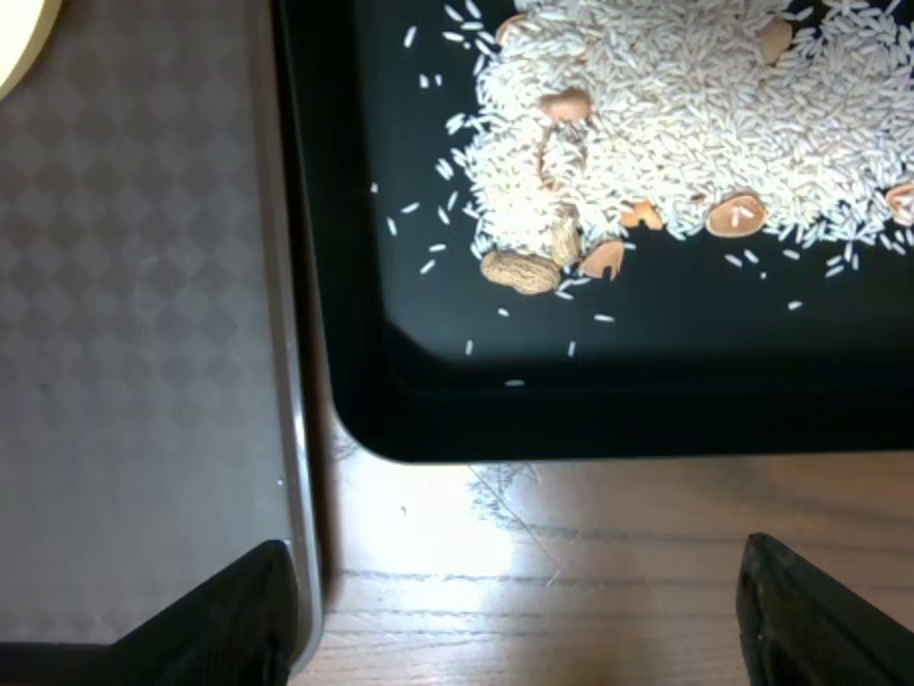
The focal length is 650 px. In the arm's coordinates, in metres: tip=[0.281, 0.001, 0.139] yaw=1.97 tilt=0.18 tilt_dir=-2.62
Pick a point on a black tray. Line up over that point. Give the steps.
Black tray: at (895, 369)
Where the gripper would land: (515, 350)
Error right in the picture: about 0.139 m
Error up in the picture: about -0.005 m
Picture right, in the arm's axes = (cos(yaw), sin(yaw)) = (cos(1.97), sin(1.97)) = (-0.389, 0.921)
Picture up, in the arm's axes = (-sin(yaw), cos(yaw)) = (-0.921, -0.389)
Move = error right * picture right + error up * picture up = 0.139 * (-0.389, 0.921) + (-0.005) * (-0.921, -0.389) = (-0.049, 0.130) m
Target = tip + move = (0.281, 0.001) + (-0.049, 0.130) = (0.232, 0.131) m
Length of the move = sqrt((-0.049)^2 + 0.130^2) = 0.139 m
Lined up already (within 0.02 m)? 0.139 >= 0.02, so no
